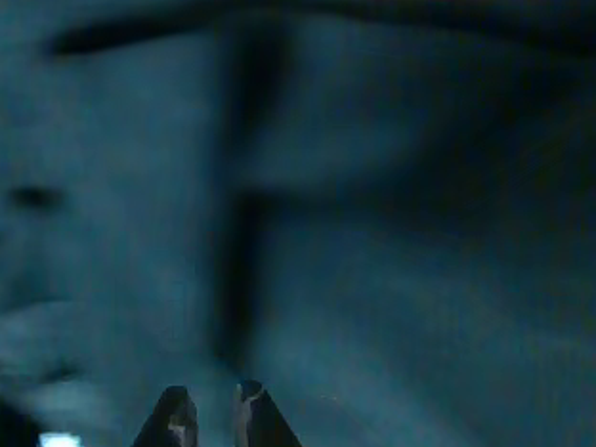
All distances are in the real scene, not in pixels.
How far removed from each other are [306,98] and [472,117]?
0.041 m

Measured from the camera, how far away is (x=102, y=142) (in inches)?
7.26

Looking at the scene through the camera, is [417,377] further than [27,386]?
No

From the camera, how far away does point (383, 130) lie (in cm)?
16.2

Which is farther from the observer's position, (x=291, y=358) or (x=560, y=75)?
(x=291, y=358)

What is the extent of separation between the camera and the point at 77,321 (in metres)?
0.202

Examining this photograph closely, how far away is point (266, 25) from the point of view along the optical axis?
0.163m

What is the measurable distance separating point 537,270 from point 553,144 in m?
0.030

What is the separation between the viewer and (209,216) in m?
0.179

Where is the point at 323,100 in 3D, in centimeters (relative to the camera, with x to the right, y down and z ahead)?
(0.6, -3.2, 16.4)

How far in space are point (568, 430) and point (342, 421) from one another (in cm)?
5.6

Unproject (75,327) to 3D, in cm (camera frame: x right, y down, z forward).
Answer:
(-7.5, 3.5, 20.3)

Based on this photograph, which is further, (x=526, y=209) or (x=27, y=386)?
(x=27, y=386)

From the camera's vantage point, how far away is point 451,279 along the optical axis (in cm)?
16.3

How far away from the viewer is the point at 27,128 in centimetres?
19.1

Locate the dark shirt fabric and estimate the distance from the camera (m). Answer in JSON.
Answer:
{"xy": [465, 247], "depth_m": 0.160}

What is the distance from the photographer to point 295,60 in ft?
0.535

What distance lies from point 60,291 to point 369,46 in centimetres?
12.7
